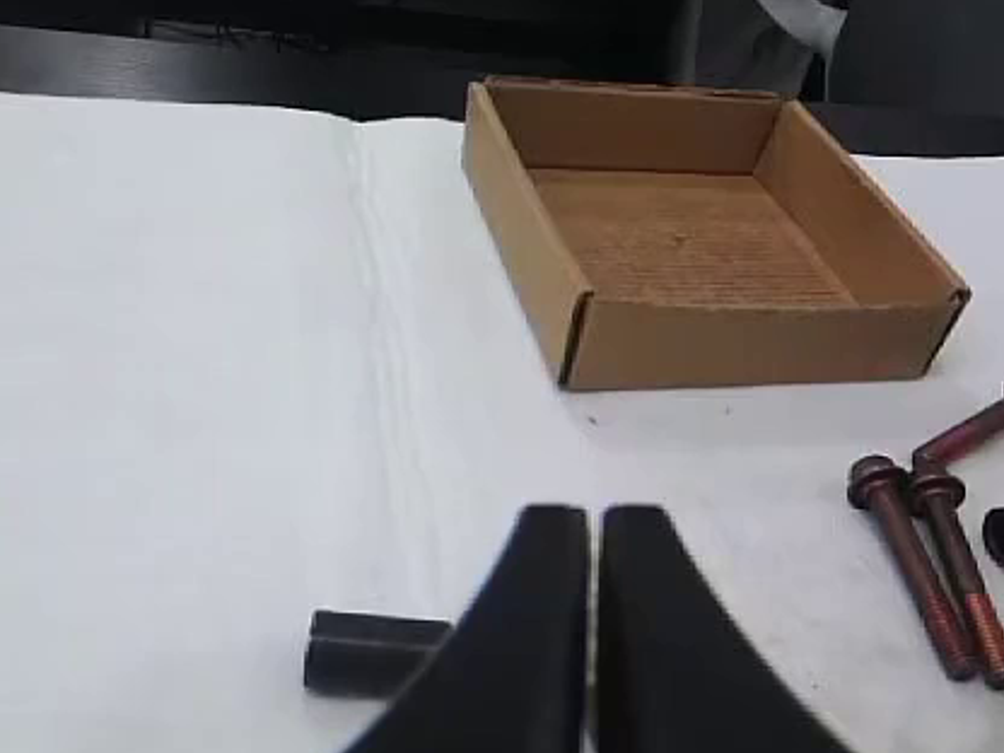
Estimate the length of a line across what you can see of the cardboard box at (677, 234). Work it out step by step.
Physical span ≈ 16.4 cm
Edge pixels: (493, 234), (918, 234)
Apparent span = 918 − 493 = 425 px
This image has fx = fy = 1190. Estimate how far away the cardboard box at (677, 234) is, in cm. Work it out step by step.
Depth = focal length × physical span / apparent span = 1190 × 16.4 / 425 = 45.9 cm
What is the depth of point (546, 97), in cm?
50.8
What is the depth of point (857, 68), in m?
1.278
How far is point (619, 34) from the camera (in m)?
2.345
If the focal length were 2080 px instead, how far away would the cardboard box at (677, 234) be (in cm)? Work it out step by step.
Depth = focal length × physical span / apparent span = 2080 × 16.4 / 425 = 80.3 cm
